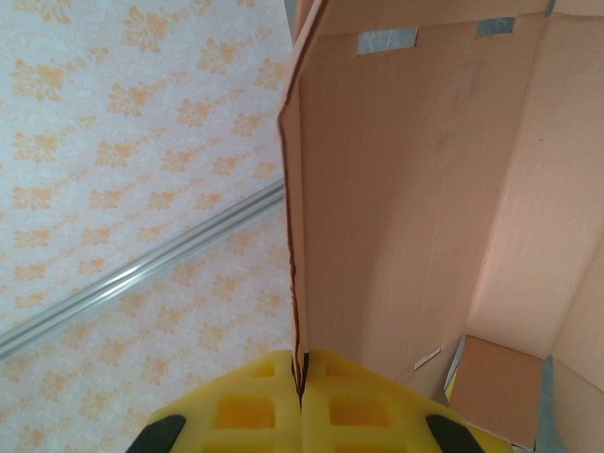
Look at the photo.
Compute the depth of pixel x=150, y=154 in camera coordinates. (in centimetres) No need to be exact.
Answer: Maybe 58 cm.
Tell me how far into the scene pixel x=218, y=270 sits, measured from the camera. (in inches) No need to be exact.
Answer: Pixel x=218, y=270 sits about 31 in away.
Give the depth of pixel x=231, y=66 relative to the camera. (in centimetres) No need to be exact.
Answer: 52 cm.
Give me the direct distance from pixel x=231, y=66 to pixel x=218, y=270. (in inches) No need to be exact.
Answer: It's about 16 in.
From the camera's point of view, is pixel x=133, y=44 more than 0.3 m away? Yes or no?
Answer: yes
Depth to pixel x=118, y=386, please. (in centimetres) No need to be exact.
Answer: It's about 72 cm away.
